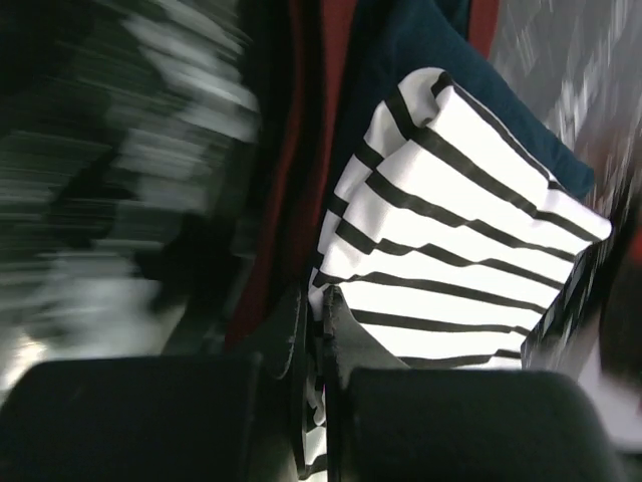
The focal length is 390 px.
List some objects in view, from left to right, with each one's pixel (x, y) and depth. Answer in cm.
dark red cloth: [252, 307], 14.0 cm
dark red cloth: [302, 228], 13.3 cm
navy blue cloth: [392, 39], 14.6 cm
dark red cloth: [484, 14], 18.6 cm

